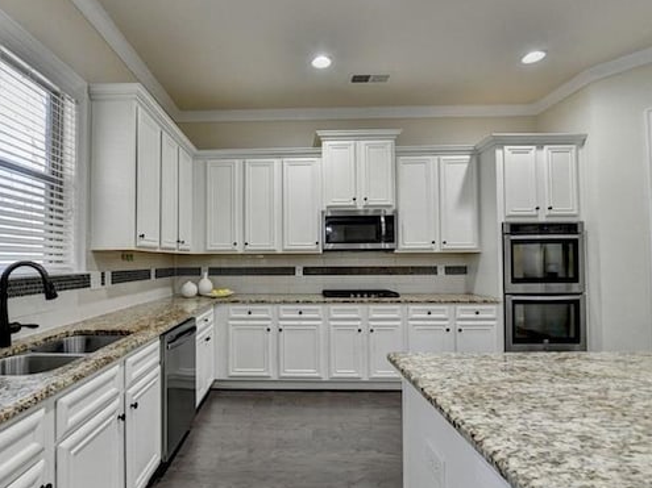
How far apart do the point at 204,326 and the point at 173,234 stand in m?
0.86

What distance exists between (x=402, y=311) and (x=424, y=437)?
2.41 metres

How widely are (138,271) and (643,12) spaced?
441 centimetres

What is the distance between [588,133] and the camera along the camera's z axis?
12.4 feet

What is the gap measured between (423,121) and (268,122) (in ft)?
5.94

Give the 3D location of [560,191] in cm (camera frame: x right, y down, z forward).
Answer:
(221, -49, 380)

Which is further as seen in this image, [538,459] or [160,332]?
[160,332]

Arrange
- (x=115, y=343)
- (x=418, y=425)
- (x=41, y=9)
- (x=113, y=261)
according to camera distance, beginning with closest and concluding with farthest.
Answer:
(x=418, y=425) < (x=115, y=343) < (x=41, y=9) < (x=113, y=261)

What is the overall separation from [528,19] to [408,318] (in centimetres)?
260

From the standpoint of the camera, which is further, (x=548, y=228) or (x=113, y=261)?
(x=548, y=228)

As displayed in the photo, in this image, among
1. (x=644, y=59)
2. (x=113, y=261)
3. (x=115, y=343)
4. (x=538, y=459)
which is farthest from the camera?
(x=644, y=59)

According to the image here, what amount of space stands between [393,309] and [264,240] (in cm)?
151

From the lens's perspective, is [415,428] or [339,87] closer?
[415,428]

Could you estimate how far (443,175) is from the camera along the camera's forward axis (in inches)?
162

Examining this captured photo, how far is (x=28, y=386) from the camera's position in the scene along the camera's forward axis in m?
1.11

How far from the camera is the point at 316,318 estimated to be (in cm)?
368

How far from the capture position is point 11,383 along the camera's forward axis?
1131mm

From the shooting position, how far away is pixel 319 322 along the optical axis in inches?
145

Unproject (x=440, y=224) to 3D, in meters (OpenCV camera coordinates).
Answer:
(1.19, -0.20, 4.09)

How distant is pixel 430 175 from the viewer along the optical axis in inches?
162

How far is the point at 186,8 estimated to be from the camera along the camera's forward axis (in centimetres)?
263

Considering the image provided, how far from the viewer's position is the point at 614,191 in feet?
11.9

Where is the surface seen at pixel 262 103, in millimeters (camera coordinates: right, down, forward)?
(-727, -1571, 4220)
